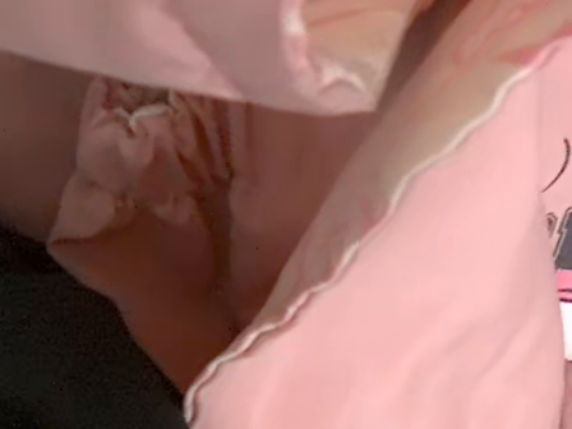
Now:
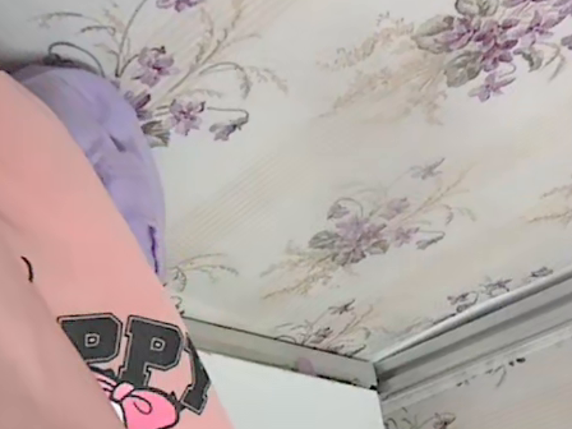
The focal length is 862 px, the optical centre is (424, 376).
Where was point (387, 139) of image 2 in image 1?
out of view
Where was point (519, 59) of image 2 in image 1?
out of view
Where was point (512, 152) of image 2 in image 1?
out of view
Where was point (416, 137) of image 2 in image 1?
out of view
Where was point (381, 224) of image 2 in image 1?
out of view
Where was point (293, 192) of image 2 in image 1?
out of view
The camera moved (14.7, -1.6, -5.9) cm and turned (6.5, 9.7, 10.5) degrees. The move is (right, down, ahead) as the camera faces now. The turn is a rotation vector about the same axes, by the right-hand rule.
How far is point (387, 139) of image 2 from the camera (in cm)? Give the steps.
Match in image 1: out of view, so can't triangulate
Depth by eye ≈ 52.6 cm
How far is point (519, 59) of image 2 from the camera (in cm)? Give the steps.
Match in image 1: out of view, so can't triangulate
Depth by eye ≈ 48.9 cm
